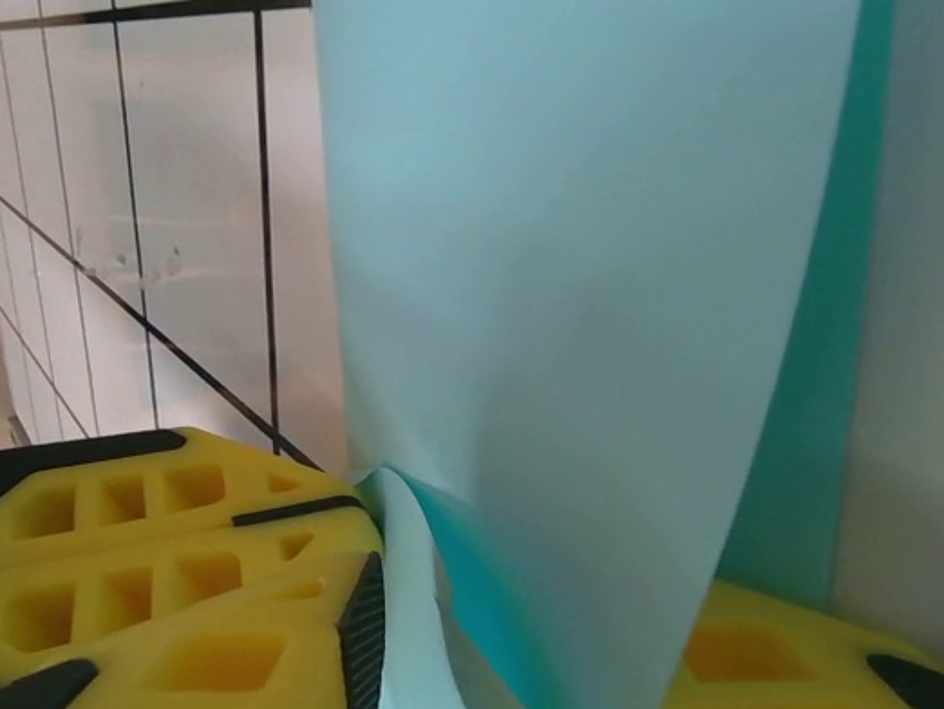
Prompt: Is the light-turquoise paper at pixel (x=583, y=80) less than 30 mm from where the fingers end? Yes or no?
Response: No

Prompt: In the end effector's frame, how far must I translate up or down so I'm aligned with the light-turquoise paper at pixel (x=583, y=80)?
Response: 61 mm up

